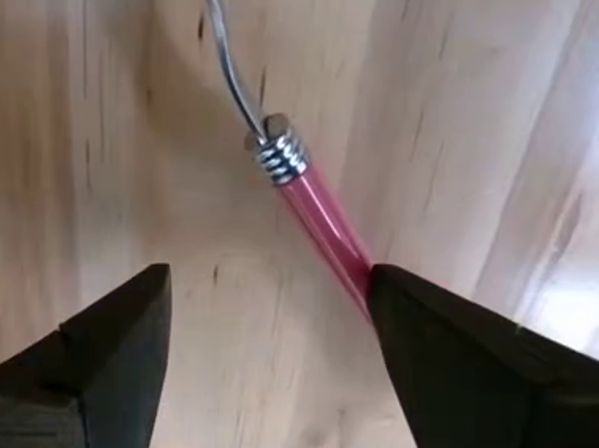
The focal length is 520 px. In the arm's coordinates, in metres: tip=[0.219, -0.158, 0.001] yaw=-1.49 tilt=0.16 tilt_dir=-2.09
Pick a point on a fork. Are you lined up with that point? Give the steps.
Fork: pixel (303, 195)
Spot straight below the gripper: (264, 248)
Gap right in the image ≈ 0.006 m
Gap up in the image ≈ 0.018 m
Image right, in the arm's axes = (cos(yaw), sin(yaw)) = (cos(-1.49), sin(-1.49)) = (0.081, -0.997)
Image up, in the arm's axes = (-sin(yaw), cos(yaw)) = (0.997, 0.081)
Move = gap right · image right + gap up · image up = 0.006 · (0.081, -0.997) + 0.018 · (0.997, 0.081) = (0.018, -0.005) m
Goal = tip + move = (0.219, -0.158) + (0.018, -0.005) = (0.237, -0.163) m
Distance to move = √(0.018² + (-0.005)²) = 0.019 m
Lined up (within 0.02 m)? 0.019 < 0.02, so yes
